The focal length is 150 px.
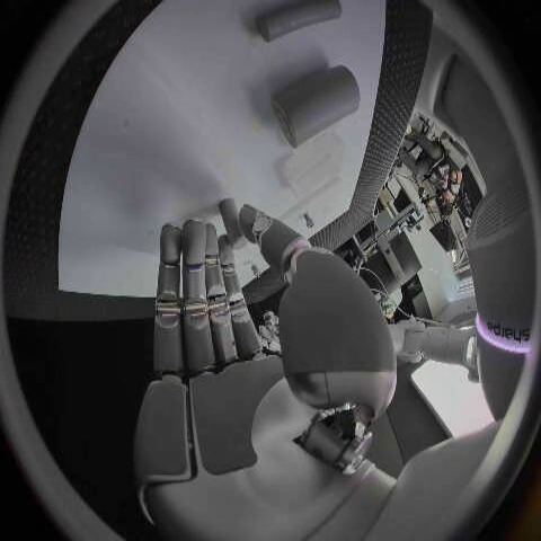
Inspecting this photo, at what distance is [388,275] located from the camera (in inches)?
40.06

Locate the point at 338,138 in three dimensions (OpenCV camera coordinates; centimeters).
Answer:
(8.4, -12.3, 13.9)

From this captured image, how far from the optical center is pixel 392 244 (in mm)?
1036

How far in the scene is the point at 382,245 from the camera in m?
1.040

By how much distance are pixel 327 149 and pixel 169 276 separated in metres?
0.187

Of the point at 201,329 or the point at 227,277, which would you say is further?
the point at 227,277

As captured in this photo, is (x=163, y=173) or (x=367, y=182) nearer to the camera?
(x=163, y=173)

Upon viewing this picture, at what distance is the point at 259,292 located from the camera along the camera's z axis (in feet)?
1.937

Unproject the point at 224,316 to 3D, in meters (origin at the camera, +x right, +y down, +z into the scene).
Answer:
(-0.029, 0.025, 0.100)

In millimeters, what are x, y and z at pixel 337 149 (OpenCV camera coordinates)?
(88, -120, 154)

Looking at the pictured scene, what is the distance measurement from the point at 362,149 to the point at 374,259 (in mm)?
1216

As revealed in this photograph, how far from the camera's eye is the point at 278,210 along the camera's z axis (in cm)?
20.3

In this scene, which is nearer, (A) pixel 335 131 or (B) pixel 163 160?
(B) pixel 163 160

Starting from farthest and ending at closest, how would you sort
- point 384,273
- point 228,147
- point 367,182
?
point 384,273
point 367,182
point 228,147

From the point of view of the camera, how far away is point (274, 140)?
11.4 cm

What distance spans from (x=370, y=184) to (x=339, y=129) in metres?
0.233

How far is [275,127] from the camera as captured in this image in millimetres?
104

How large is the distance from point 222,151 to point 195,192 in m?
0.037

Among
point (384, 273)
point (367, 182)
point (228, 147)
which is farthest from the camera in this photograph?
point (384, 273)

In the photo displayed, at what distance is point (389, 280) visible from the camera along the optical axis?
1.007 meters

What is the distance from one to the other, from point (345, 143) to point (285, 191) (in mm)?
94

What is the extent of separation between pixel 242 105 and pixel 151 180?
0.078 metres

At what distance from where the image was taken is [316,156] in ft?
0.485
